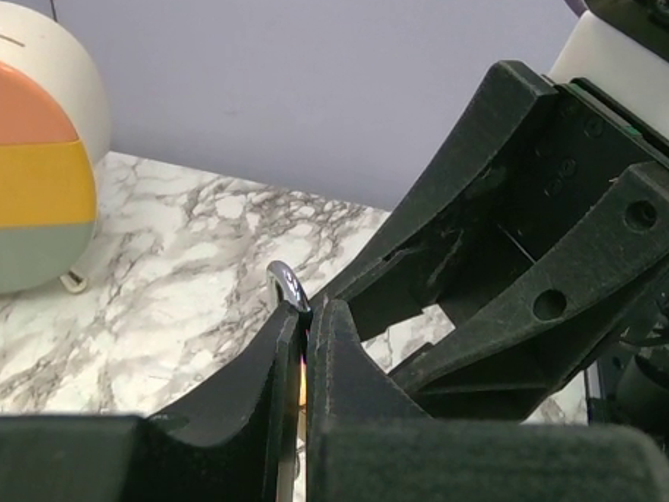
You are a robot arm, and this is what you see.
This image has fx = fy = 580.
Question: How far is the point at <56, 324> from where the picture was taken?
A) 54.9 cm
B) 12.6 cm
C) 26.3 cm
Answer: A

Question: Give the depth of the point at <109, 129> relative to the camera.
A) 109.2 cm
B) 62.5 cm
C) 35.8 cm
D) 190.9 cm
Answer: B

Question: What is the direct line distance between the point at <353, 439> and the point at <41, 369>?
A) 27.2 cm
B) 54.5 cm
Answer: B

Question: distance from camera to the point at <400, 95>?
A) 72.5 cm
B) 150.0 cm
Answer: A

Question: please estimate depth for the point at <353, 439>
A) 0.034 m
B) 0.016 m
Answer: A

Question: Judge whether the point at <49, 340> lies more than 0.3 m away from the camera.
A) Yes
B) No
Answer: A

